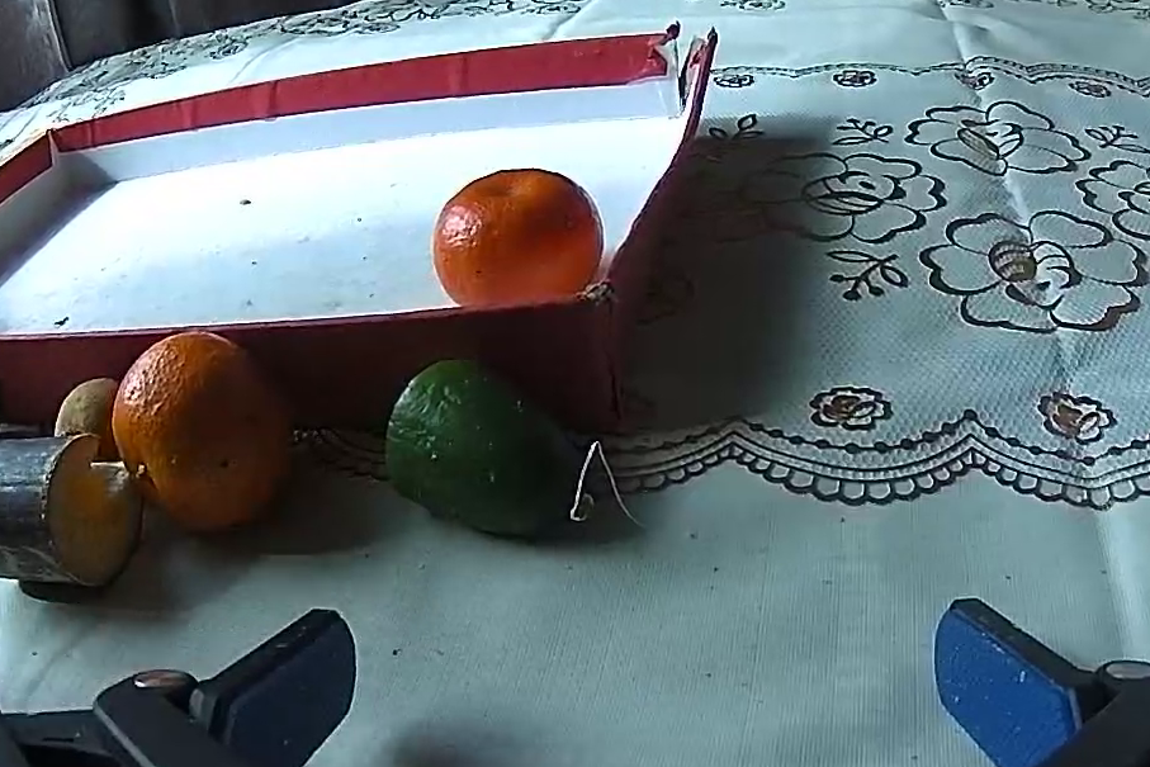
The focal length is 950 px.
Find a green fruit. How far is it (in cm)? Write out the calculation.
Pixel: (476, 455)
Opposite edges: (396, 403), (572, 507)
Apparent size = √((572 - 396)² + (507 - 403)²) = 204 px
True size ≈ 4.1 cm
Distance from the camera = focal length · true size / apparent size = 950 · 4.1 / 204 = 19.1 cm
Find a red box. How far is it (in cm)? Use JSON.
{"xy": [117, 221], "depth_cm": 35.3}
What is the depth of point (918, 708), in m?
0.145
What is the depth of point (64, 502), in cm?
17.4
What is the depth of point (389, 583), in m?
0.182
